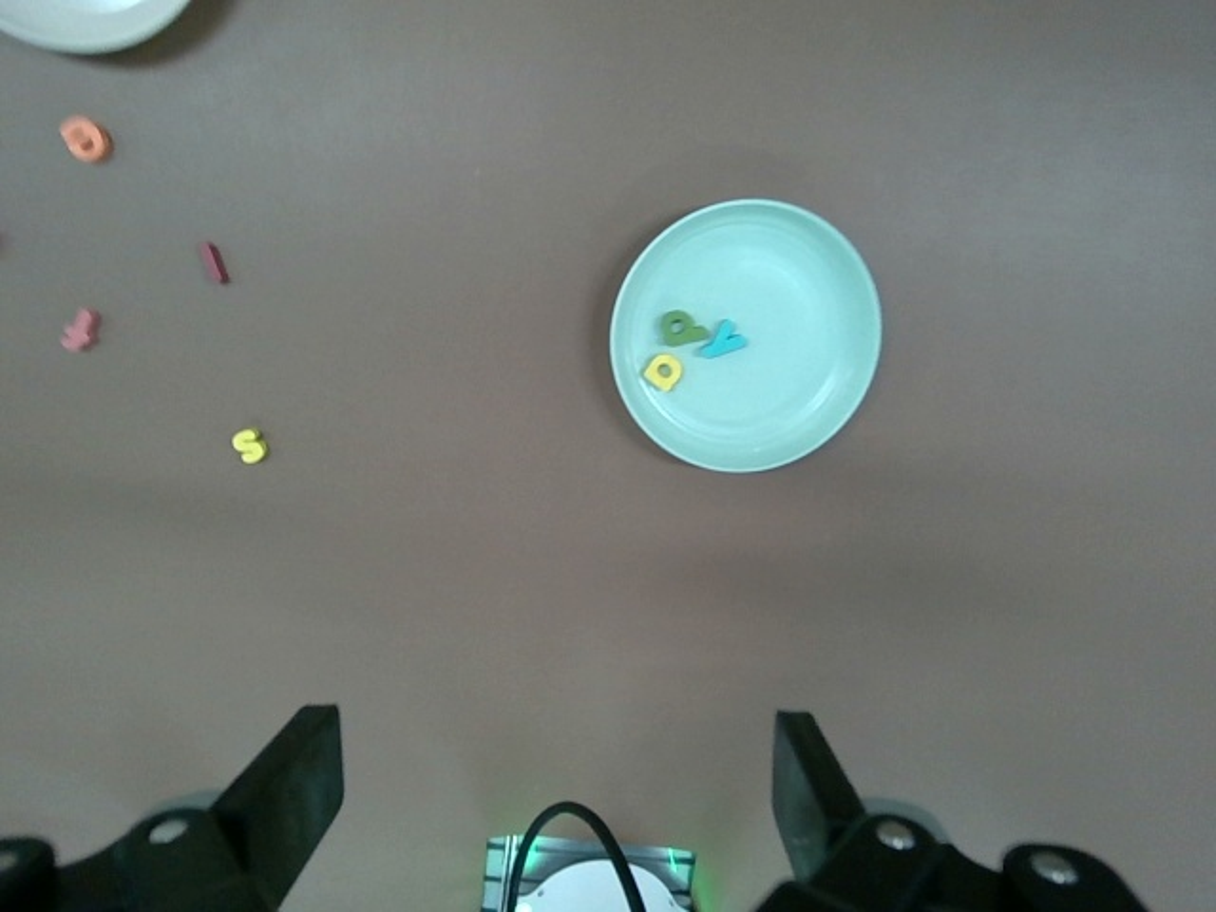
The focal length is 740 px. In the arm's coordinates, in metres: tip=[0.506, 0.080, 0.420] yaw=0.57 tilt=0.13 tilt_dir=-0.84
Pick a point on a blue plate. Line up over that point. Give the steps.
Blue plate: pixel (766, 266)
Going straight down, the gripper lands at: (581, 404)
Gap right in the image: about 0.140 m
Gap up in the image: about 0.103 m
Image right, in the arm's axes = (cos(yaw), sin(yaw)) = (cos(0.57), sin(0.57)) = (0.842, 0.540)
Image up, in the arm's axes = (-sin(yaw), cos(yaw)) = (-0.540, 0.842)
Move = gap right * image right + gap up * image up = 0.140 * (0.842, 0.540) + 0.103 * (-0.540, 0.842) = (0.062, 0.162) m
Goal = tip + move = (0.506, 0.080) + (0.062, 0.162) = (0.568, 0.242) m
Distance to move = sqrt(0.062^2 + 0.162^2) = 0.173 m
Lined up already (within 0.02 m)? 0.173 >= 0.02, so no
